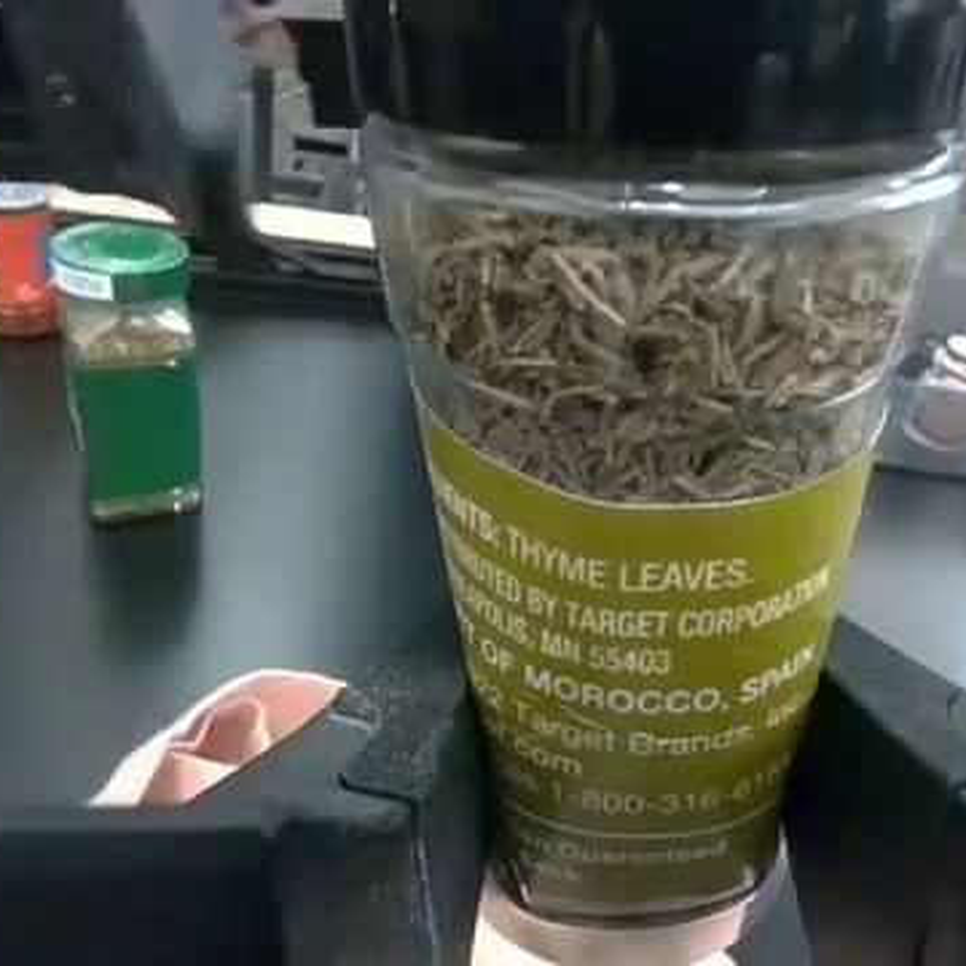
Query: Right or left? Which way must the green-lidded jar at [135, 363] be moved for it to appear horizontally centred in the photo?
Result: right
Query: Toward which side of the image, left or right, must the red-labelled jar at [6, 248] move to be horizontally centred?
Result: right
